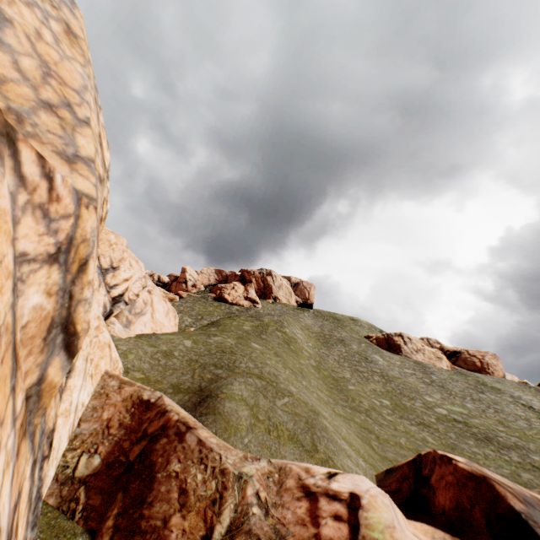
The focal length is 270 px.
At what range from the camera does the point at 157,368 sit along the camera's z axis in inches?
676

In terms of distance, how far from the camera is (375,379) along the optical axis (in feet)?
113

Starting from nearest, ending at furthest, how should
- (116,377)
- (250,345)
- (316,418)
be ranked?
1. (116,377)
2. (316,418)
3. (250,345)

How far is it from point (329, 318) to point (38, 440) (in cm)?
7327

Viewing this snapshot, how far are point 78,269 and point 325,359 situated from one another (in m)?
35.7

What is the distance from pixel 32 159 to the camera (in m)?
3.74

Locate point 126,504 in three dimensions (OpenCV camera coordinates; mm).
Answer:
(-3992, 6521, 7492)

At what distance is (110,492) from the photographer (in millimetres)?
8141

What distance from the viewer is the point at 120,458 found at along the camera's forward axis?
917cm

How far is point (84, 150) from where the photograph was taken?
18.8 feet

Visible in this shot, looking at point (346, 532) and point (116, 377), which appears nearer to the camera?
point (346, 532)

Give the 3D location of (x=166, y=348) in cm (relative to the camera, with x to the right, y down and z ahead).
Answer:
(-759, 579, 1983)

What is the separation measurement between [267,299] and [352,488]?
234ft

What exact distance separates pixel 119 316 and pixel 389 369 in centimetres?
3711

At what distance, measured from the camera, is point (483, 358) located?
2087 inches

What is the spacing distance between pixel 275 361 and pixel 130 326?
41.7 ft

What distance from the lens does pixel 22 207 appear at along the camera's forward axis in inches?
147

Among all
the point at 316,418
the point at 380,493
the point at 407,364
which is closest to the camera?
the point at 380,493

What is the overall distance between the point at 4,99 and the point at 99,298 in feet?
50.3

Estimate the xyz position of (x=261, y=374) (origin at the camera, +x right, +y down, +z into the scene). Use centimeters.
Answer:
(-53, 685, 1775)

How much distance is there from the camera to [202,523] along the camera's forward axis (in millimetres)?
7047

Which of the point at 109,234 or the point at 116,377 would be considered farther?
the point at 109,234

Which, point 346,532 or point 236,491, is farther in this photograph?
point 236,491
